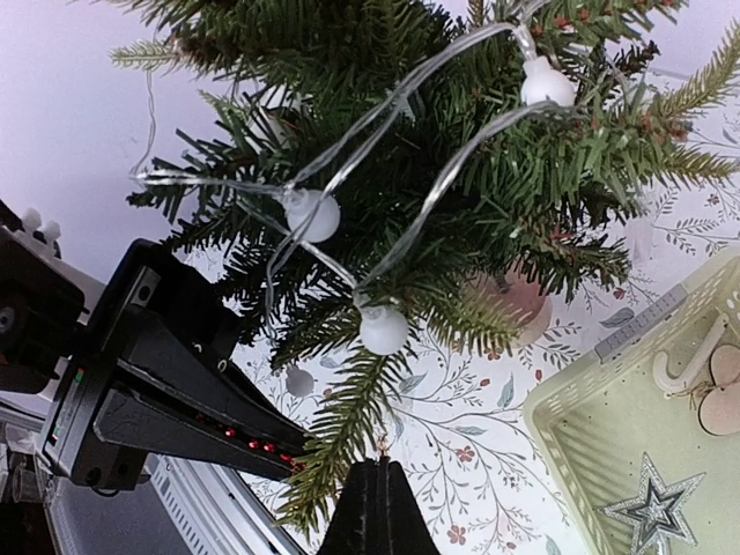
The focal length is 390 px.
**Question:** quick check: pixel (396, 507) or pixel (189, 387) closer to cam? Return JSON.
**Answer:** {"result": "pixel (396, 507)"}

**Question:** is pixel (121, 465) further away than 0.2 metres from cam
Return JSON.
**Answer:** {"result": false}

**Question:** is pixel (81, 119) closer than 0.82 metres to the camera
Return JSON.
**Answer:** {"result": true}

**Question:** Estimate how far pixel (110, 531) lies from pixel (81, 119) in the physical scene. In meters, please. Roughly is fine. Return JSON.
**Answer:** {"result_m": 0.70}

**Question:** Kindly provide the distance between pixel (461, 510) and pixel (396, 507). In meters, please. Roughly is fine. Return JSON.
**Answer:** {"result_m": 0.28}

**Question:** For this image, determine the depth of pixel (110, 531). In meters, please. Roughly is fine. Return JSON.
**Answer:** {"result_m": 0.47}

**Question:** Depth estimate for pixel (461, 510), please. In meters, please. Roughly is fine. Return JSON.
**Answer:** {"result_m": 0.29}

